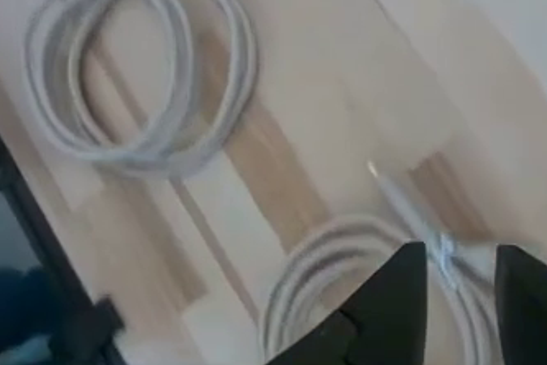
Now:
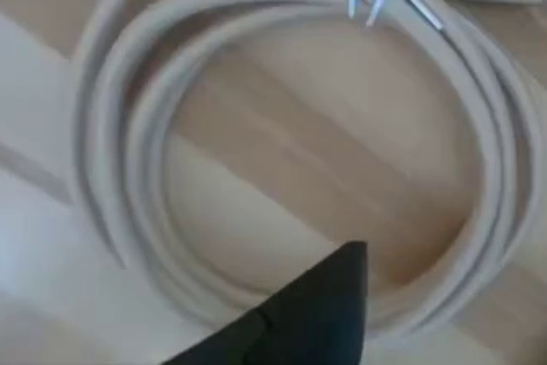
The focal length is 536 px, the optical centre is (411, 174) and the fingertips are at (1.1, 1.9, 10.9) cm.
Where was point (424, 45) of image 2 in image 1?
[452, 307]
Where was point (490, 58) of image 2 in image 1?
[483, 311]
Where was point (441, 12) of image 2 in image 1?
[459, 282]
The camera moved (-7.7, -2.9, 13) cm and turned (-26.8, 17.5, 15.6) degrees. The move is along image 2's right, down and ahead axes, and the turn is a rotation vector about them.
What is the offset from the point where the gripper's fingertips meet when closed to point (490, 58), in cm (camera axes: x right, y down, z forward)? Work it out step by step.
Same point in image 1: (483, 311)
Lens distortion: small
Corrected for the turn = (483, 311) rotated by (26.8, -17.5, -15.6) degrees = (316, 55)
Disparity in x = 316 − 490 = -174 px
Pixels from centre = 316 − 411 = -95 px
Depth = (focal length × move right − pixels from centre × move ahead) / disparity = (536 × (-7.7) − (-95) × 13) / (-174) = (-4127.2 − (-1235)) / (-174) = -2892.2 / (-174) = 16.6 cm
Right of the camera = (x − centre x) × depth / focal length = (490 − 411) × 16.6 / 536 = 2.4 cm
Down from the camera = (y − centre y) × depth / focal length = (58 − 174) × 16.6 / 536 = -3.6 cm
From the fingertips = (right, down, depth) − fingertips = (2.4, -3.6, 16.6) − (1.1, 1.9, 10.9) = (1.3, -5.5, 5.7) cm
Is that point where the fingertips would close? no
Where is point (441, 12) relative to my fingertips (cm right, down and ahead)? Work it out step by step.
Same point in image 1: (459, 282)
Lens distortion: small
Corrected for the turn = (459, 282) rotated by (26.8, -17.5, -15.6) degrees = (284, 33)
Disparity in x = 284 − 441 = -157 px
Pixels from centre = 284 − 411 = -127 px
Depth = (focal length × move right − pixels from centre × move ahead) / disparity = (536 × (-7.7) − (-127) × 13) / (-157) = (-4127.2 − (-1651)) / (-157) = -2476.2 / (-157) = 15.8 cm
Right of the camera = (x − centre x) × depth / focal length = (441 − 411) × 15.8 / 536 = 0.9 cm
Down from the camera = (y − centre y) × depth / focal length = (12 − 174) × 15.8 / 536 = -4.8 cm
From the fingertips = (right, down, depth) − fingertips = (0.9, -4.8, 15.8) − (1.1, 1.9, 10.9) = (-0.2, -6.7, 4.9) cm
Is that point where the fingertips would close? no
